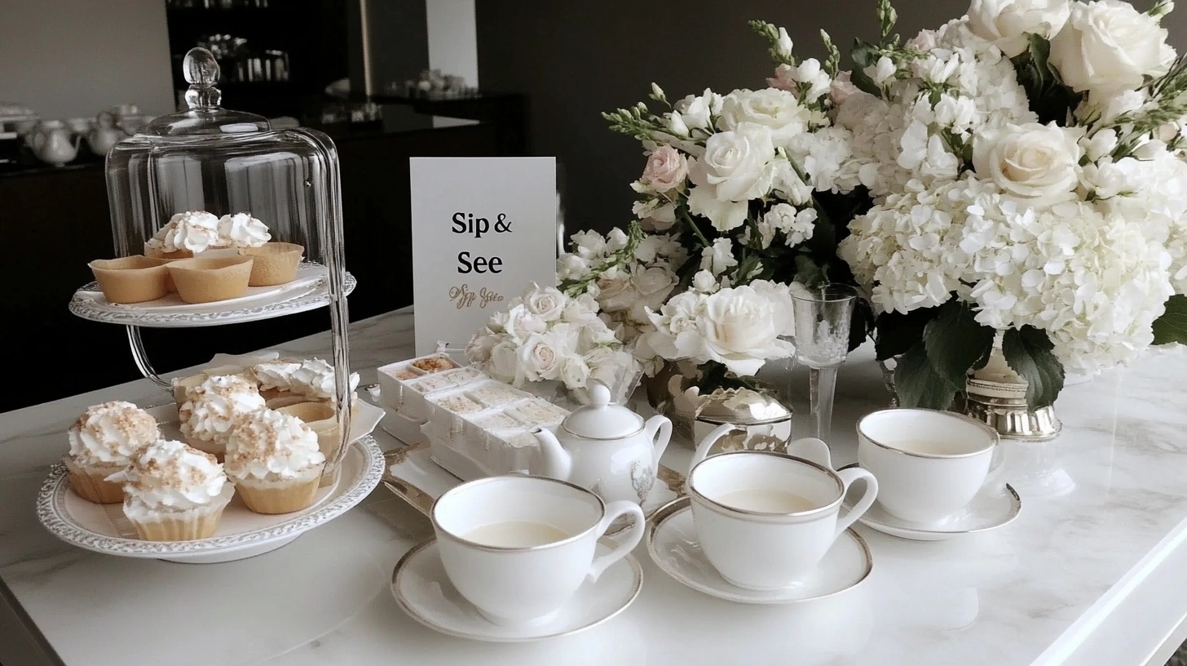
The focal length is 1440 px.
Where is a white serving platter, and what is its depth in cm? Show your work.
Position in the image: (234, 517)
Edge pixels: (51, 532), (381, 477)
Size in pixels = √((381 - 51)² + (532 - 477)²) = 335 px
True size ≈ 21.6 cm
Distance from the camera = focal length × true size / size in pixels = 1440 × 21.6 / 335 = 92.8 cm
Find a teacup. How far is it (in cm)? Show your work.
Position in the image: (525, 543)
Edge pixels: (439, 551), (641, 534)
Size in pixels = √((641 - 439)² + (551 - 534)²) = 203 px
True size ≈ 12.1 cm
Distance from the camera = focal length × true size / size in pixels = 1440 × 12.1 / 203 = 85.8 cm
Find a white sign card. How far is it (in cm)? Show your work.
Position in the image: (478, 241)
Edge pixels: (429, 352), (512, 157)
Size in pixels = √((512 - 429)² + (352 - 157)²) = 212 px
True size ≈ 19.0 cm
Distance from the camera = focal length × true size / size in pixels = 1440 × 19.0 / 212 = 129.1 cm
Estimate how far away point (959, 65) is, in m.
1.091
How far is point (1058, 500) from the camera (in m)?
1.040
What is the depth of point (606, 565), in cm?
88.8
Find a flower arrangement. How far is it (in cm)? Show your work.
Position in the image: (552, 343)
Edge pixels: (474, 333), (632, 353)
Size in pixels = √((632 - 474)² + (353 - 333)²) = 159 px
True size ≈ 12.4 cm
Distance from the camera = focal length × true size / size in pixels = 1440 × 12.4 / 159 = 112.3 cm
